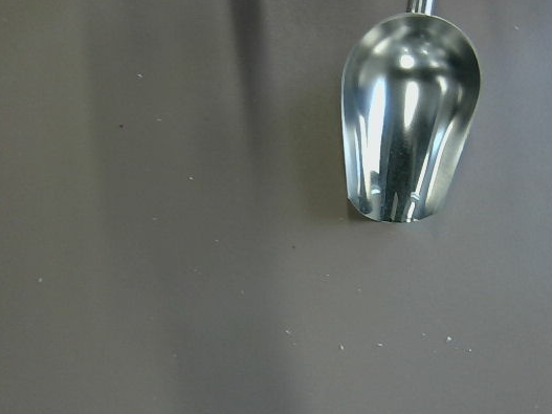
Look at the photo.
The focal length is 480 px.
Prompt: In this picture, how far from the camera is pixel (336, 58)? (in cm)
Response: The camera is 38.1 cm from pixel (336, 58).

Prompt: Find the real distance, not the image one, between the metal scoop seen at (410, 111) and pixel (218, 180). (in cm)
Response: 15.5 cm

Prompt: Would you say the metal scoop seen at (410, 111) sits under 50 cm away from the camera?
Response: Yes

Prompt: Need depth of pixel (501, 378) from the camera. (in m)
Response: About 0.356 m from the camera.

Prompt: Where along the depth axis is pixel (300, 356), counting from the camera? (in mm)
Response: I'd estimate 370 mm.

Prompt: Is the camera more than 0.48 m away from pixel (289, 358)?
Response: No

